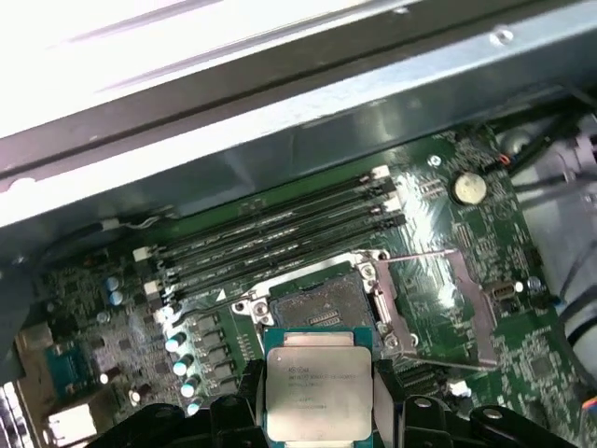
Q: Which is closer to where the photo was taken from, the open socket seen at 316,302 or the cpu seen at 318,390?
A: cpu
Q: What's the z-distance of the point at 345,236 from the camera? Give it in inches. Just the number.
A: 9.1
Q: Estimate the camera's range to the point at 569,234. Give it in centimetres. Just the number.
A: 25.3
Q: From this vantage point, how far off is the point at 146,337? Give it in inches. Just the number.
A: 9.1
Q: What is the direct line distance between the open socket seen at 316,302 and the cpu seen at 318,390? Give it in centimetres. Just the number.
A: 8.2
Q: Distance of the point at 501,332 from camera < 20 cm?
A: no
